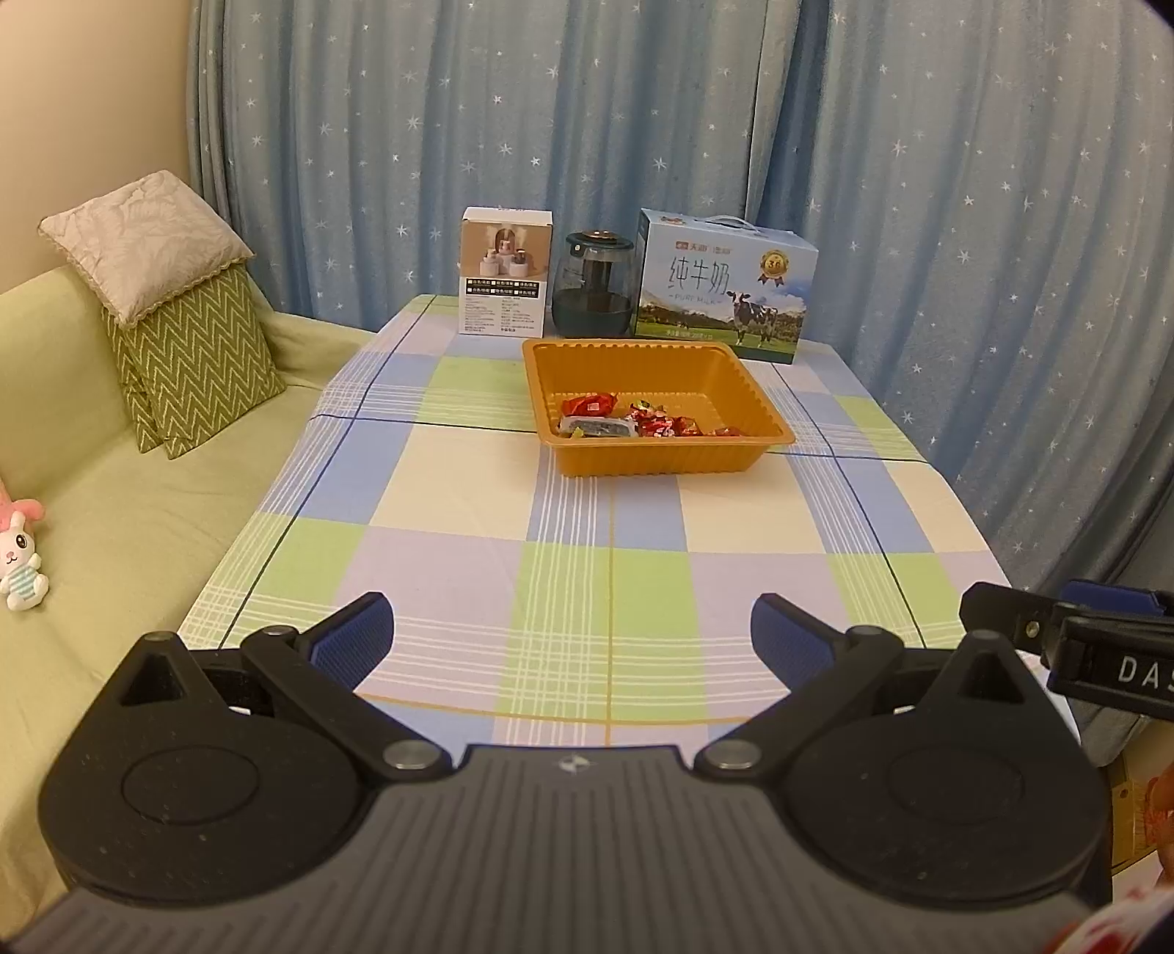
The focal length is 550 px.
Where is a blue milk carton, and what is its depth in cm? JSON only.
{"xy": [727, 279], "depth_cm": 77.7}
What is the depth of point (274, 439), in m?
1.086
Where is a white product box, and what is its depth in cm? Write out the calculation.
Location: (503, 243)
Opposite edges: (460, 269), (548, 274)
Size in pixels = √((548 − 460)² + (274 − 269)²) = 88 px
True size ≈ 13.1 cm
Distance = focal length × true size ÷ size in pixels = 550 × 13.1 ÷ 88 = 81.9 cm
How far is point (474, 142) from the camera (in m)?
1.001
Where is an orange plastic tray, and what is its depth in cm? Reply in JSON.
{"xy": [698, 382], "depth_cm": 70.6}
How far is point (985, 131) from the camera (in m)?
0.646
